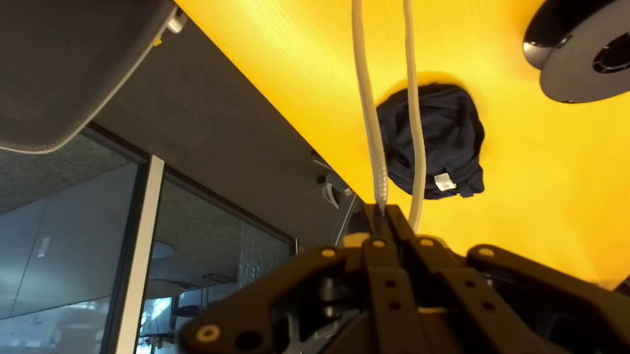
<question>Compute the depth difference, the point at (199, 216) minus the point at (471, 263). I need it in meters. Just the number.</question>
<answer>2.84</answer>
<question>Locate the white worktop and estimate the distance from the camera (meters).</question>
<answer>White worktop not found</answer>
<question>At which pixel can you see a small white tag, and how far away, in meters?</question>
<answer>(445, 181), 0.67 metres</answer>
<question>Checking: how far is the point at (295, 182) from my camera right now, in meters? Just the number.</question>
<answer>2.83</answer>
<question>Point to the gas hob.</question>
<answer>No gas hob visible</answer>
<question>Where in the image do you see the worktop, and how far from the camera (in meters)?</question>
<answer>(541, 157), 0.81 metres</answer>
